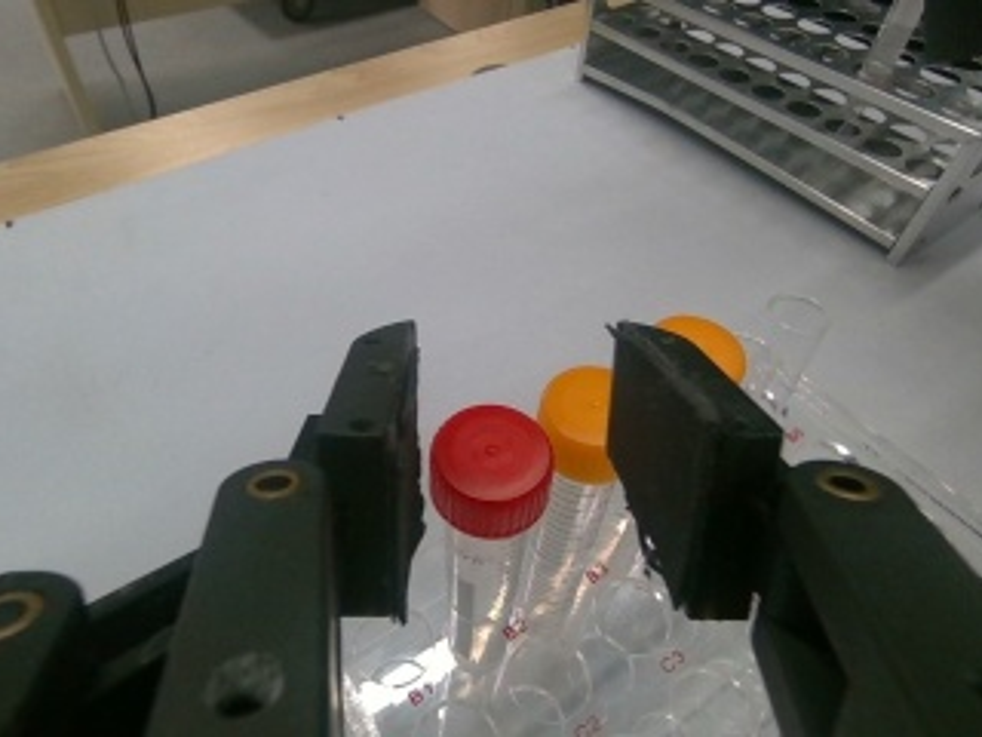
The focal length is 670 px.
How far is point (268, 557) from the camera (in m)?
0.062
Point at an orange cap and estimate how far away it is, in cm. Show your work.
Position in the image: (575, 394)
Endpoints: (572, 370), (578, 480)
Size in pixels = √((578 − 572)² + (480 − 370)²) = 110 px
Real size ≈ 2.1 cm
Distance from the camera = focal length × real size ÷ size in pixels = 670 × 2.1 ÷ 110 = 12.8 cm
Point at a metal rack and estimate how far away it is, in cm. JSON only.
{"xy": [897, 148], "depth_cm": 32.3}
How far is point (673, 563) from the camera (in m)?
0.084
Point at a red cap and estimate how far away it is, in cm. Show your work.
Position in the image: (489, 449)
Endpoints: (491, 406), (491, 535)
Size in pixels = 535 − 406 = 129 px
Real size ≈ 2.2 cm
Distance from the camera = focal length × real size ÷ size in pixels = 670 × 2.2 ÷ 129 = 11.4 cm
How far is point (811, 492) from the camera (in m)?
0.069
